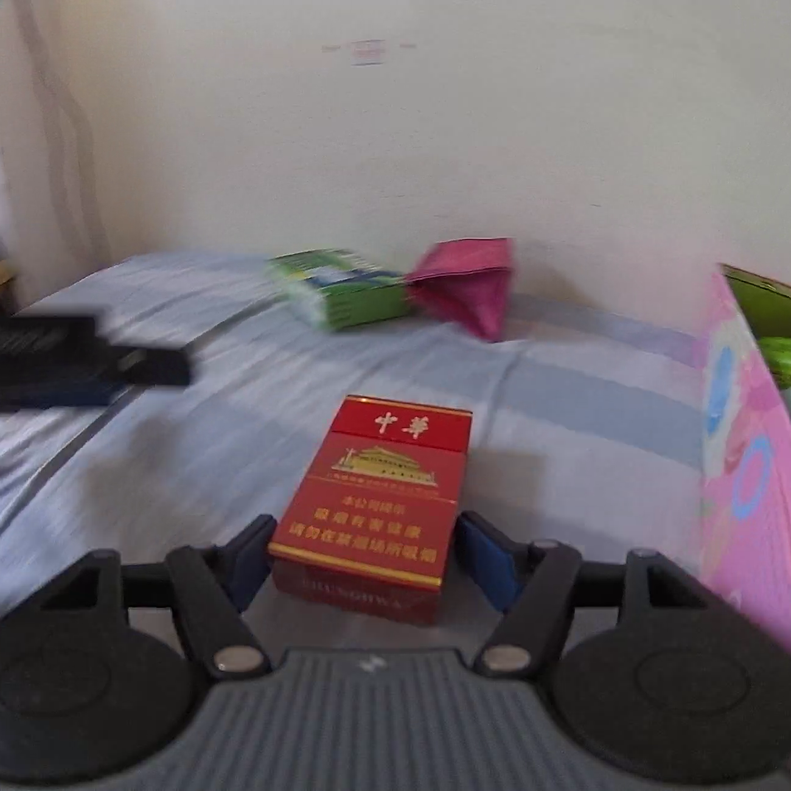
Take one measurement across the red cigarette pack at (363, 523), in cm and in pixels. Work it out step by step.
Physical span ≈ 7.1 cm
Opposite edges: (347, 610), (388, 399)
Apparent span = √((388 - 347)² + (610 - 399)²) = 215 px
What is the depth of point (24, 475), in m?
0.195
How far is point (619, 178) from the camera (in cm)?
27.2
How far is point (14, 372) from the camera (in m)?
0.101
